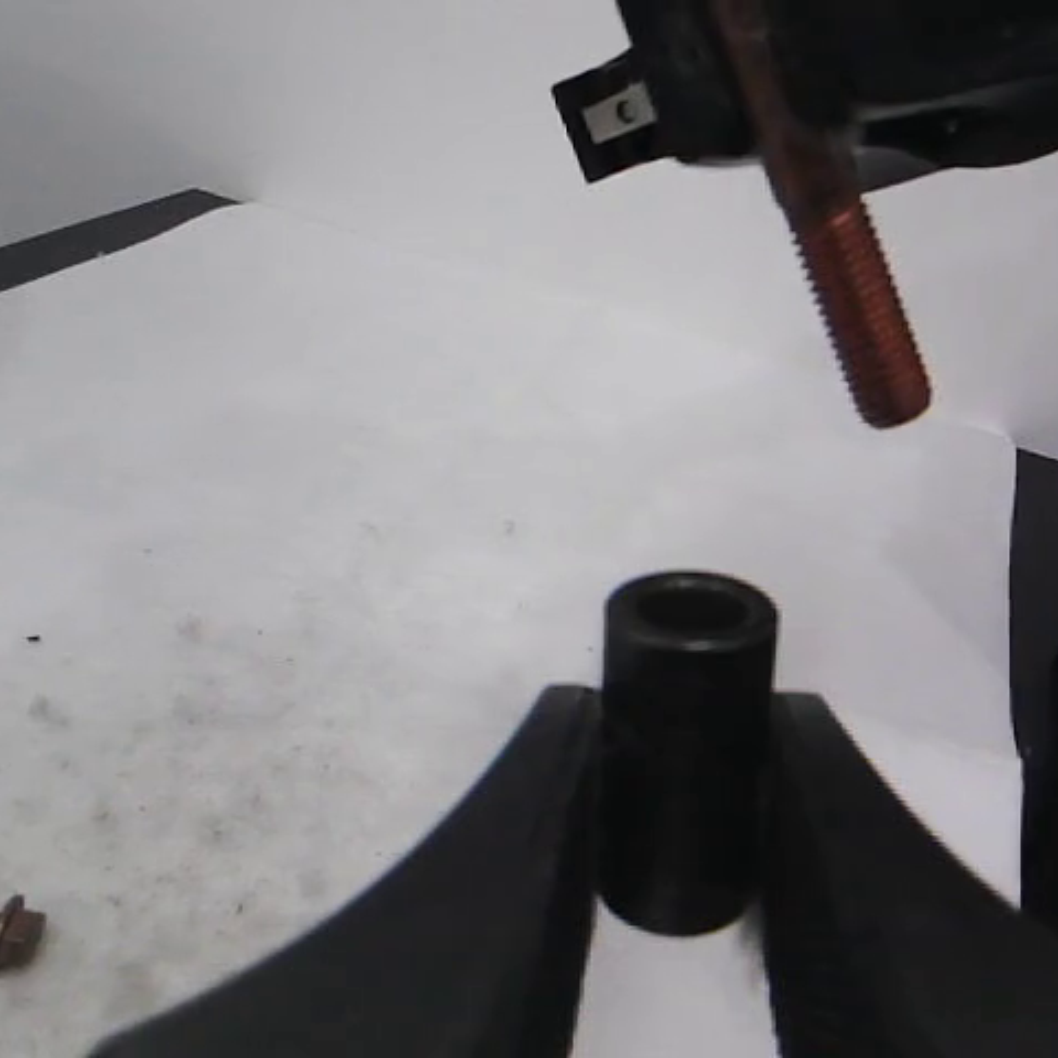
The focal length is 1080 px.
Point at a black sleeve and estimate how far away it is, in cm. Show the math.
Position in the image: (688, 728)
Opposite edges: (678, 936), (693, 572)
Apparent size = √((693 − 678)² + (936 − 572)²) = 364 px
Physical size ≈ 3.7 cm
Distance = focal length × physical size ÷ apparent size = 1080 × 3.7 ÷ 364 = 11.0 cm
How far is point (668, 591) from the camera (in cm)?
11.5
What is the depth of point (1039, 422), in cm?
73.4
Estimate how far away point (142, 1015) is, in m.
0.294
